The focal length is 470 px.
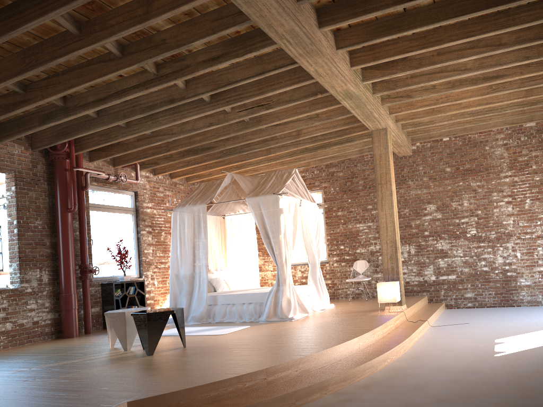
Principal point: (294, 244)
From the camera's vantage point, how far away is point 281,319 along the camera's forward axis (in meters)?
7.59

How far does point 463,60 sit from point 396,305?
390 centimetres

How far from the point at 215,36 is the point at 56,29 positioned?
5.38 ft

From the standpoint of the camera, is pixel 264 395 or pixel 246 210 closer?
pixel 264 395

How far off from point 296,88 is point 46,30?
3.39 m

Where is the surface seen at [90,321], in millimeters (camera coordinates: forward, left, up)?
(8059, 3507, -1345)

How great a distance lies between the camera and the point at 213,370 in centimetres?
426

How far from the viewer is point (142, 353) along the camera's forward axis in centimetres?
555

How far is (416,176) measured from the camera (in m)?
10.4

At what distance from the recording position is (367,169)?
10.8 metres

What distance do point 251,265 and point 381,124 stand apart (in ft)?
13.4

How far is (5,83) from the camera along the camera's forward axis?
5.27 metres

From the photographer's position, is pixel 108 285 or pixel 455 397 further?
pixel 108 285

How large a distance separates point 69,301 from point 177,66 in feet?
14.0

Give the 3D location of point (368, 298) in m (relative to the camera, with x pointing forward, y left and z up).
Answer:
(10.77, -1.70, -1.25)

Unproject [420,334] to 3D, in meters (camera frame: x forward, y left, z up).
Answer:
(6.89, -1.85, -1.33)

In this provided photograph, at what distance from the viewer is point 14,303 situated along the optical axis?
708cm

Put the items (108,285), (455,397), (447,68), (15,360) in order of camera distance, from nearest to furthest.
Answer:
1. (455,397)
2. (15,360)
3. (447,68)
4. (108,285)

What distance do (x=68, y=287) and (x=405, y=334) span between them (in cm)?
540

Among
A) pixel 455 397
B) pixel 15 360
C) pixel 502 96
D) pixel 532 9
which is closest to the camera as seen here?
pixel 455 397

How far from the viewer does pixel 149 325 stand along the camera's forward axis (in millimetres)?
5346

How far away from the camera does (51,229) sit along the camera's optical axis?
7.78 meters

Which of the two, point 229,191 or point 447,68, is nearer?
point 447,68
